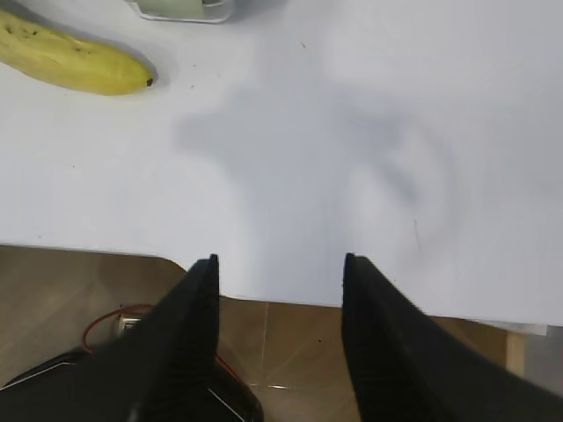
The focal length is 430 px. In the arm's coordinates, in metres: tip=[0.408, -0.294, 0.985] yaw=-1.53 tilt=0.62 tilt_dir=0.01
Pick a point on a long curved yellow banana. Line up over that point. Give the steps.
Long curved yellow banana: at (47, 54)
Where the gripper would land: (269, 283)
Error right in the image ≈ -0.152 m
Error up in the image ≈ 0.157 m
Image right, in the arm's axes = (cos(yaw), sin(yaw)) = (cos(-1.53), sin(-1.53)) = (0.041, -0.999)
Image up, in the arm's axes = (-sin(yaw), cos(yaw)) = (0.999, 0.041)
Move = error right * image right + error up * image up = -0.152 * (0.041, -0.999) + 0.157 * (0.999, 0.041) = (0.151, 0.158) m
Target = tip + move = (0.408, -0.294) + (0.151, 0.158) = (0.559, -0.136) m
Length of the move = sqrt(0.151^2 + 0.158^2) = 0.219 m
Lined up before the move (within 0.02 m)? 0.219 >= 0.02, so no
